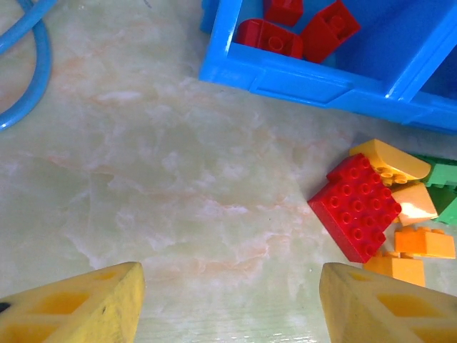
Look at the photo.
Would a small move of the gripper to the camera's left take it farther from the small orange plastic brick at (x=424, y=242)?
yes
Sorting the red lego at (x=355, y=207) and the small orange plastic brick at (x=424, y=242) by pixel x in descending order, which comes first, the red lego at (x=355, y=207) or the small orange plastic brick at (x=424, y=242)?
the small orange plastic brick
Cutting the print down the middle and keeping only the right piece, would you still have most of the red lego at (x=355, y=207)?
yes
